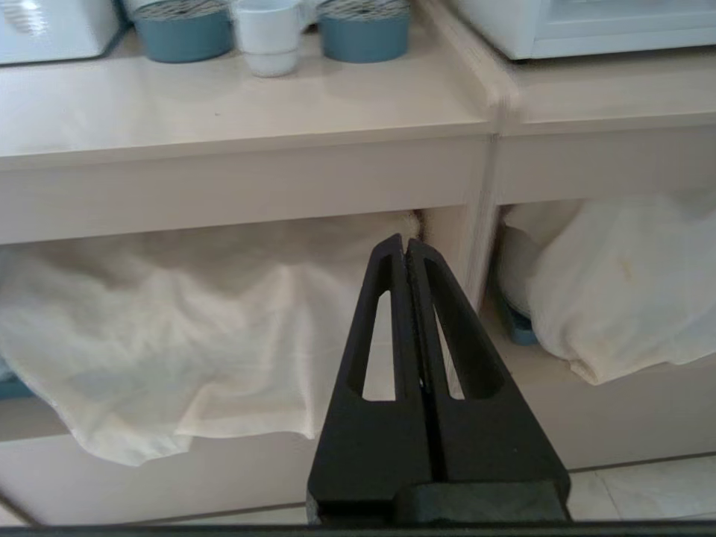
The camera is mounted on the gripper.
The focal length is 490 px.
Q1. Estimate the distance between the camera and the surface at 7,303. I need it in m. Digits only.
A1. 0.755

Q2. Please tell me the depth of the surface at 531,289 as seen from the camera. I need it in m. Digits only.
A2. 0.795

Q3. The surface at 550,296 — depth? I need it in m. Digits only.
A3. 0.783

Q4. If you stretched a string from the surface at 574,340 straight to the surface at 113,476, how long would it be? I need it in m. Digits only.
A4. 0.860

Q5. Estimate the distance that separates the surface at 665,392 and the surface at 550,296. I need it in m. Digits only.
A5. 0.334

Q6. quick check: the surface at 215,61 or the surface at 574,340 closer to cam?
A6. surface at 215,61

